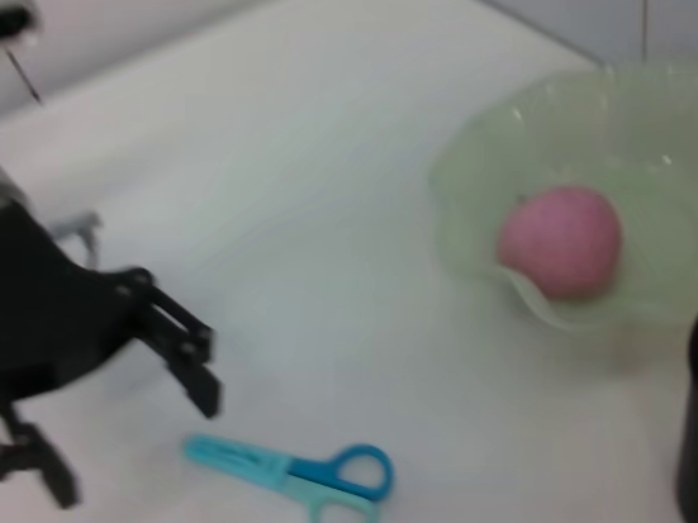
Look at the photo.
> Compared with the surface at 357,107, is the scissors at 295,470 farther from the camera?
No.
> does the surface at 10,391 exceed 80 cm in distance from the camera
No.
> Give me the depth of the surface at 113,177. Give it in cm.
64.2 cm.
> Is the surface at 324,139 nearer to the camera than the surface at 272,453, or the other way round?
The surface at 272,453.
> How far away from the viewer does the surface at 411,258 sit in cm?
49.2 cm.
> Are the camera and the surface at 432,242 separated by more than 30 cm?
Yes.
